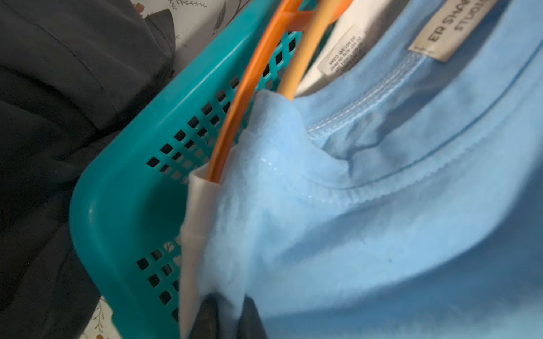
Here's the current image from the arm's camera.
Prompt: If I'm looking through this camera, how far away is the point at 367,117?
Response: Approximately 115 mm

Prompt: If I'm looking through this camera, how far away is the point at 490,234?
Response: Approximately 100 mm

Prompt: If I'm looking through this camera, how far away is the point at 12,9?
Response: Approximately 124 mm

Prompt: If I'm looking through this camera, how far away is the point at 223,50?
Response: Approximately 110 mm

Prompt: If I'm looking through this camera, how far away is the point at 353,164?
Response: Approximately 107 mm

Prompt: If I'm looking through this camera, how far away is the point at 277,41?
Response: Approximately 110 mm

